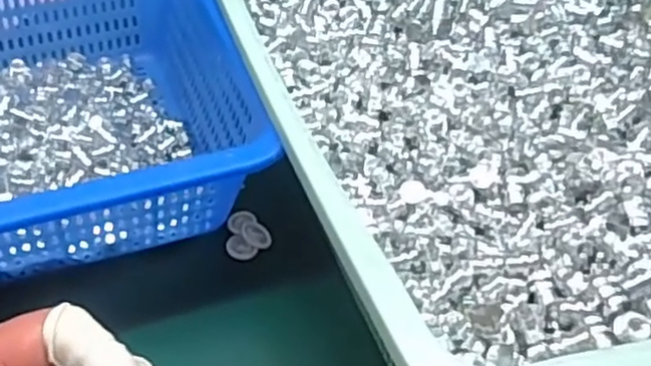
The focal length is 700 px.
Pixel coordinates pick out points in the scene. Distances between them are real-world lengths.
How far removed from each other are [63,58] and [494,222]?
35.4cm

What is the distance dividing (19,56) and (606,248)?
0.434 m

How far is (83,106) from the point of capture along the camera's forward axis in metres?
0.500

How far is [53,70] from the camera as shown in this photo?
1.704 feet

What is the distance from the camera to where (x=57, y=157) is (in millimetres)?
458

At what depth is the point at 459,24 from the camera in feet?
1.676

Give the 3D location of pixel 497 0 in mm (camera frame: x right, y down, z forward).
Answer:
(124, -136, 524)

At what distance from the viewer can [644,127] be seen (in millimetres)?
461

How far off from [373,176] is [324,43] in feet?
0.365

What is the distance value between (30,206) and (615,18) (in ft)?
1.379

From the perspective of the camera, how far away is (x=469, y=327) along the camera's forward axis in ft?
1.098

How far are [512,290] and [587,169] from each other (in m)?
0.099

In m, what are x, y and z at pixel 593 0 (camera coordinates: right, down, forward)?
(0.198, -0.139, 0.546)

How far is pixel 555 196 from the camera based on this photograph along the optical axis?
40.6 cm

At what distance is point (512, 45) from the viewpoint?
0.507 meters

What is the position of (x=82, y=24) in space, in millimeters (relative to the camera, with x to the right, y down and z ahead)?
(-198, -129, 544)

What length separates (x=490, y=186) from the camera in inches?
16.30
